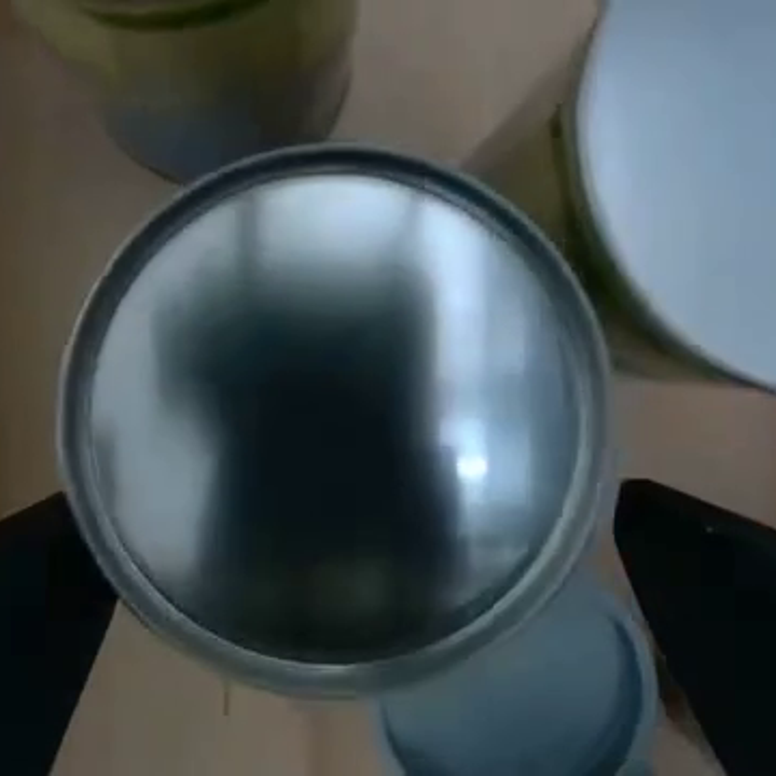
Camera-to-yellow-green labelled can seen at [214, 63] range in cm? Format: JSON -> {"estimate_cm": 10.5}
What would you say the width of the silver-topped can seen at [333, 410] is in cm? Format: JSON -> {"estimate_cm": 6.1}
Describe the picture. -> A shiny, round metal-topped object sits between two black gripper fingers, with two yellow-green containers behind it and a round blue-grey object below, on a light brown surface.
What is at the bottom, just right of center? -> A round, blue-grey lid-like object
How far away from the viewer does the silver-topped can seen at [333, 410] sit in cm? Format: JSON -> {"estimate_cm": 7.7}
